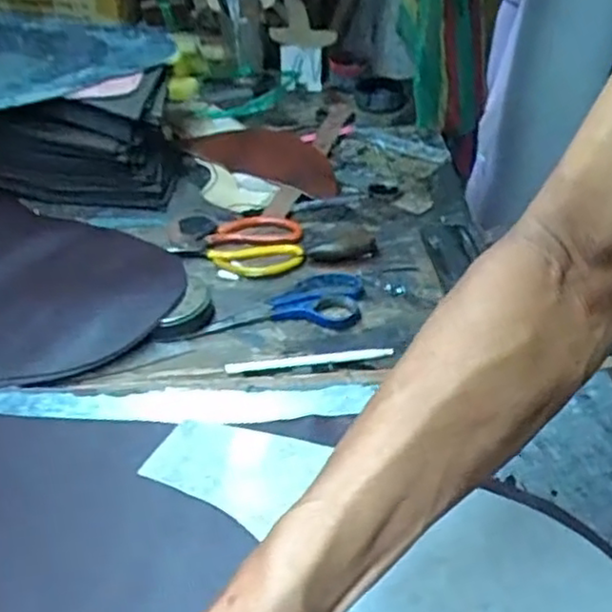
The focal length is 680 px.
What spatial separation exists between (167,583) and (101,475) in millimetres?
102

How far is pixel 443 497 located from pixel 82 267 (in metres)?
0.487

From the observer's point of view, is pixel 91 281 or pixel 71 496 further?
pixel 91 281

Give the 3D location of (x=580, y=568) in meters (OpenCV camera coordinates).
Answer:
(0.166, 0.159, 0.397)

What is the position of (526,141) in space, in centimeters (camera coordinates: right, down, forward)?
(63.2, -47.0, 192.9)

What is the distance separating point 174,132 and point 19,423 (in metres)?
0.549

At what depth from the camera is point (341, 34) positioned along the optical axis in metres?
1.085

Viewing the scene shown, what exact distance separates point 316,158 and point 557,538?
633mm

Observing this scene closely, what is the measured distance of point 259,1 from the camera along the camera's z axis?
3.442 feet

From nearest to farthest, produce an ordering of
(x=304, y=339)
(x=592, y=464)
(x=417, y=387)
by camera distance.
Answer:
(x=417, y=387)
(x=592, y=464)
(x=304, y=339)

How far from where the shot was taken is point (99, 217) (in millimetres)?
821

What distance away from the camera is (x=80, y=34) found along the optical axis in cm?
87.4

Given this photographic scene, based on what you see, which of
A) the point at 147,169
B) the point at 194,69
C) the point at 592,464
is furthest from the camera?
the point at 194,69

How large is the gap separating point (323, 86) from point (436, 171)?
31.9 centimetres

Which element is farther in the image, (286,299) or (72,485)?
(286,299)

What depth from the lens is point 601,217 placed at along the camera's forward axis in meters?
0.294

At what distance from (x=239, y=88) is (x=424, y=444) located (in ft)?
2.956

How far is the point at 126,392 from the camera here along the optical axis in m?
0.544

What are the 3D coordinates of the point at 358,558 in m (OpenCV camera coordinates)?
(0.022, 0.107, 0.285)

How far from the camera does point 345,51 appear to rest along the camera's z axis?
3.680ft

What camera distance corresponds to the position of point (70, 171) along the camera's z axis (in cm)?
81.4

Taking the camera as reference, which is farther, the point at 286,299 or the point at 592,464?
the point at 286,299

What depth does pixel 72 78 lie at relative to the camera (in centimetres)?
78.0
